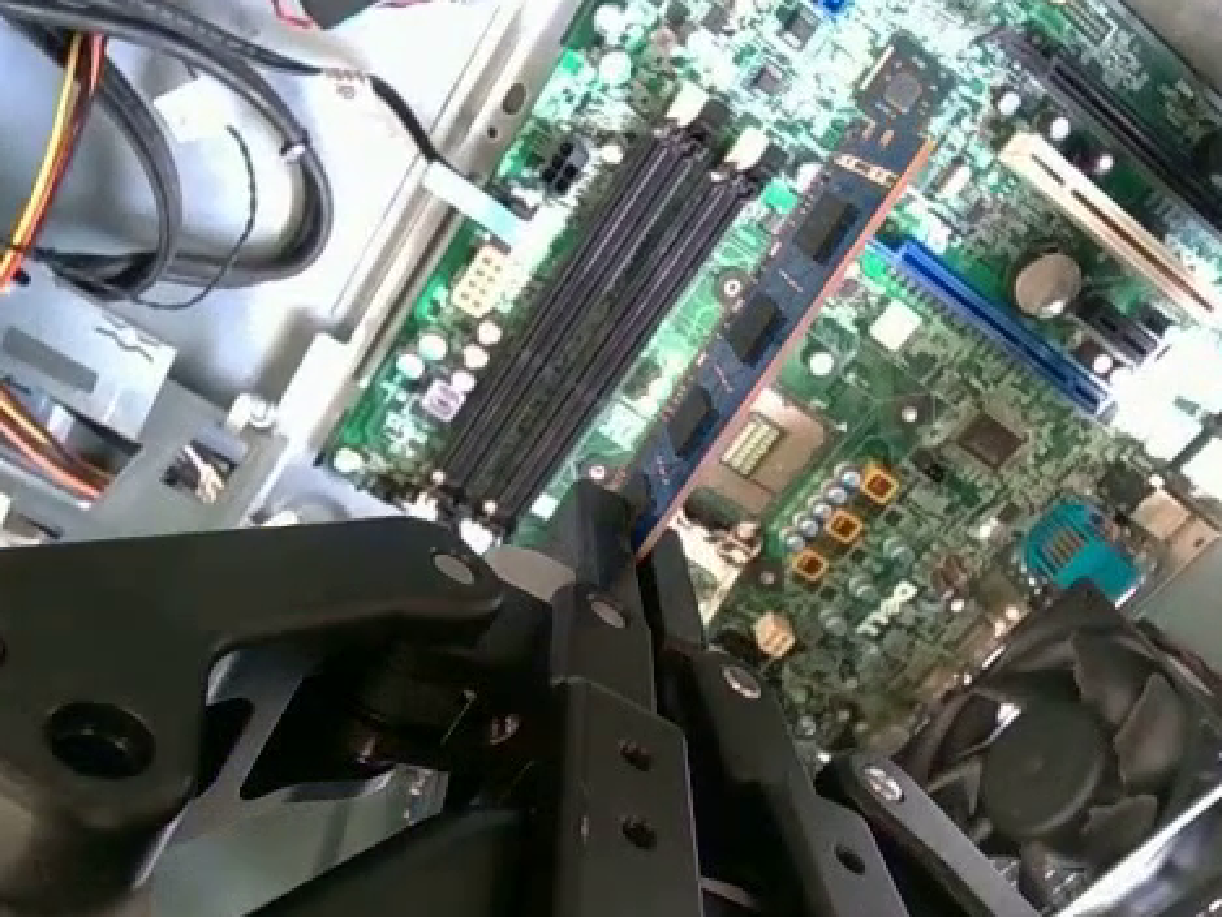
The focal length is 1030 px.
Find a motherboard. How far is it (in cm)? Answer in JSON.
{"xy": [777, 147], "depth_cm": 30.1}
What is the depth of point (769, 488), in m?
0.355
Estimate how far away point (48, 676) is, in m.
0.070
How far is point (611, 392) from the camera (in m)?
0.334
